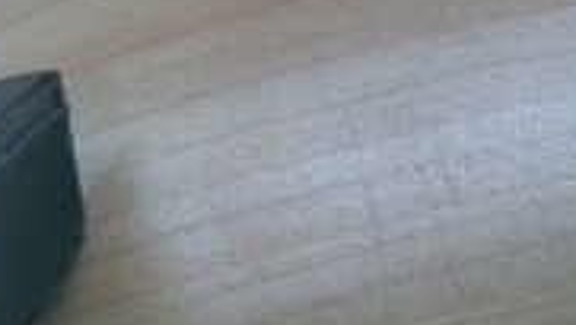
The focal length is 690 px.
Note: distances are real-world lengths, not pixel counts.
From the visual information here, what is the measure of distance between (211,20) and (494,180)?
0.05 metres

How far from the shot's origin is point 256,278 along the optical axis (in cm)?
9.6

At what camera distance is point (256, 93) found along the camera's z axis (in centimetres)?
10.5

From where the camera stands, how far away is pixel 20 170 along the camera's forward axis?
0.254 feet

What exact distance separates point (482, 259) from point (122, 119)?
0.06 metres

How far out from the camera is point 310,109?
0.338 feet

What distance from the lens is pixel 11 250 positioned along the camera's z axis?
77 millimetres

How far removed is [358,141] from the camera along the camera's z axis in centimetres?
10.1

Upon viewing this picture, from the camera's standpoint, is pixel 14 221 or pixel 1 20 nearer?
pixel 14 221

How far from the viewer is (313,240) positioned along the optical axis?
97 mm

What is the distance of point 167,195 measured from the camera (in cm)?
10.1

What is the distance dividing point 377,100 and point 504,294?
33 millimetres

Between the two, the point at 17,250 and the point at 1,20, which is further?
the point at 1,20

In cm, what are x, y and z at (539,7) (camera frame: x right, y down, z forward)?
(4.0, -2.5, 10.5)

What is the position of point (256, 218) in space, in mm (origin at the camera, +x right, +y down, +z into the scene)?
(-4, 8, 99)

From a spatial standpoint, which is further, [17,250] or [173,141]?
[173,141]

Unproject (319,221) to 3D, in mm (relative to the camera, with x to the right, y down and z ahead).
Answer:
(5, 8, 98)

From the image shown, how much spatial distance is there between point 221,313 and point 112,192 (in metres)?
0.02

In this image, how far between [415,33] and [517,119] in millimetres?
21

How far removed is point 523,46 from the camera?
103 mm

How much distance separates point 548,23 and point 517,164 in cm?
2.4
